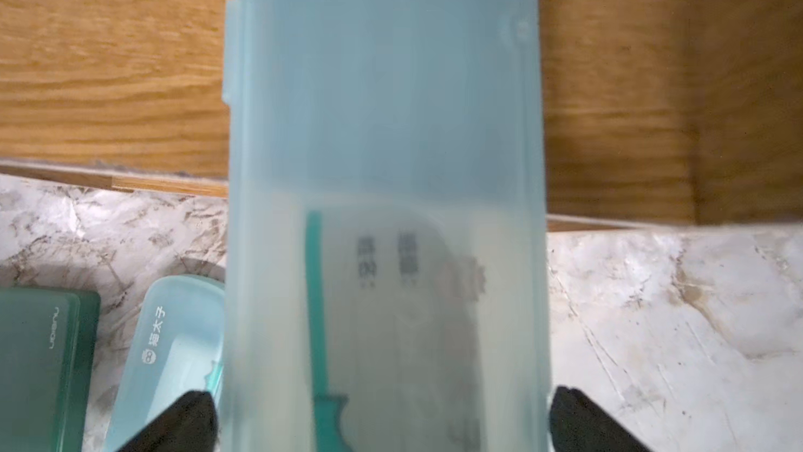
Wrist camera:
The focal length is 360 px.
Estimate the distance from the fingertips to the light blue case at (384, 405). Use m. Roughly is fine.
0.02 m.
